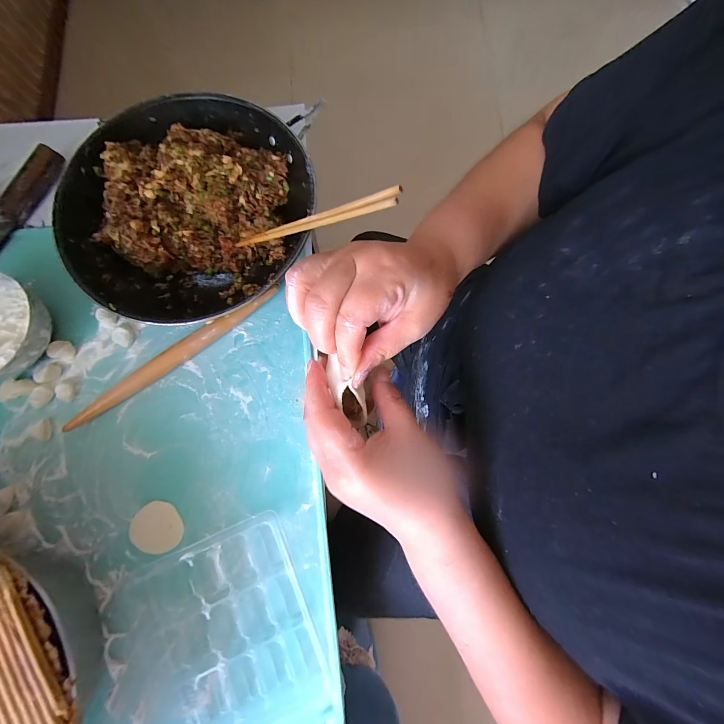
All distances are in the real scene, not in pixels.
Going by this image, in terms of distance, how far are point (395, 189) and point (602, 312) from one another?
207 millimetres

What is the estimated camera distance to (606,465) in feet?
0.500

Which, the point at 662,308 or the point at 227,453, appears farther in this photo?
the point at 227,453

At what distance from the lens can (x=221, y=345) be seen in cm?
43.6

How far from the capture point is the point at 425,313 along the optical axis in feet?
0.624

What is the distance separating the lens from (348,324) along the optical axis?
0.165m

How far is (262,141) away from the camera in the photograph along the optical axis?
435 millimetres

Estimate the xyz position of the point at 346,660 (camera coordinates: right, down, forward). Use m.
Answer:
(-0.031, 0.609, 0.626)

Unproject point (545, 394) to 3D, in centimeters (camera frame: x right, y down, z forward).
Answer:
(10.8, 1.9, 18.2)

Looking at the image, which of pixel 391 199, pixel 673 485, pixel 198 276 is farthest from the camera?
pixel 198 276

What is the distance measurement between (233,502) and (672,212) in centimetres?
47.4

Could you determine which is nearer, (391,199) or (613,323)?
(613,323)

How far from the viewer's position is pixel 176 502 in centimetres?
39.8

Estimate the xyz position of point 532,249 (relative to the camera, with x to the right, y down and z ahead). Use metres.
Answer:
(0.115, -0.076, 0.206)

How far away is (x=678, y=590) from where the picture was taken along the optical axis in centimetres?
12.6

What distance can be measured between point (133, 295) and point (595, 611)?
1.724ft

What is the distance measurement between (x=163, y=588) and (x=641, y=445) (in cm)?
49.6

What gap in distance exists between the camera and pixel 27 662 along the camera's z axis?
0.261 meters

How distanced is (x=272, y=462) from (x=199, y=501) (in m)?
0.103

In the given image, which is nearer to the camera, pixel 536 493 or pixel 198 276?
pixel 536 493

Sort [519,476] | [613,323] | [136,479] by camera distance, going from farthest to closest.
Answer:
[136,479] → [519,476] → [613,323]

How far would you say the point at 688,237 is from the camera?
14.0 cm
